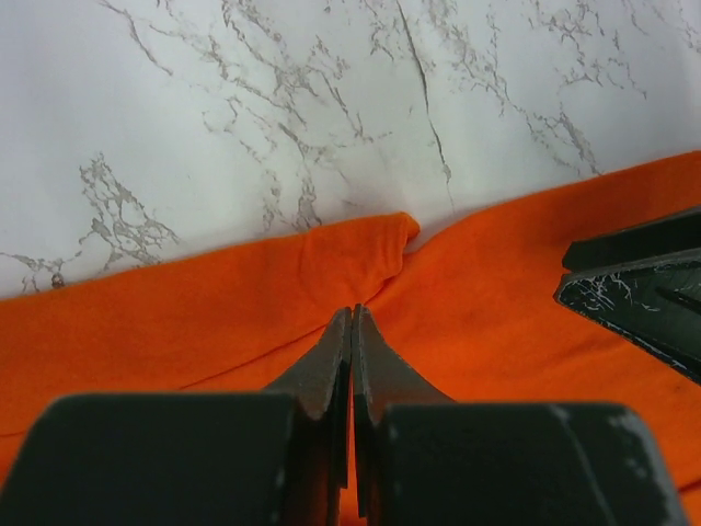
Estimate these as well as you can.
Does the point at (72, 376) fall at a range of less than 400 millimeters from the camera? yes
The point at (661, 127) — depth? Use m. 0.242 meters
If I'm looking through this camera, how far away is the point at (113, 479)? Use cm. 3.0 centimeters
